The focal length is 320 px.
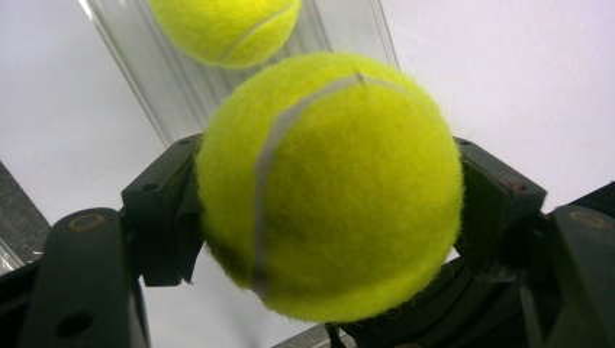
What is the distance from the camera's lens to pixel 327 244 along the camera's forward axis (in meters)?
0.056

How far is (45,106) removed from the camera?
0.173 m

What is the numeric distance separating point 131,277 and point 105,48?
0.162 metres

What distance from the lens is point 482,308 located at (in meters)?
0.342

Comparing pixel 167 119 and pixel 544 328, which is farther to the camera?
pixel 167 119

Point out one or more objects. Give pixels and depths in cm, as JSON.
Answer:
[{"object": "yellow tennis ball", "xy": [329, 190], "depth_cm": 5.3}]

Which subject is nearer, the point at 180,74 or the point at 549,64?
the point at 180,74

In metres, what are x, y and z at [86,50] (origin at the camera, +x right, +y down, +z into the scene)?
(-0.121, -0.068, 0.170)

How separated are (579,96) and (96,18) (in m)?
0.335

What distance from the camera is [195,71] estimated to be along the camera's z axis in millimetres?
184

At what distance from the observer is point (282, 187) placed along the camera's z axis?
54mm

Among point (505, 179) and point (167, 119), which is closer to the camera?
point (505, 179)

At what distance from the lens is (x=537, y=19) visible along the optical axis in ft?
0.716

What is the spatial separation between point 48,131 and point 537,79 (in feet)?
1.068

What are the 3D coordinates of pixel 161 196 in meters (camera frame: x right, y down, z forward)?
(-0.032, 0.005, 0.069)

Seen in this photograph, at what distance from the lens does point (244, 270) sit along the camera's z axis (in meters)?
0.064

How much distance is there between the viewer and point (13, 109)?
0.171 meters

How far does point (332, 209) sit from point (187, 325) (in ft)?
0.739
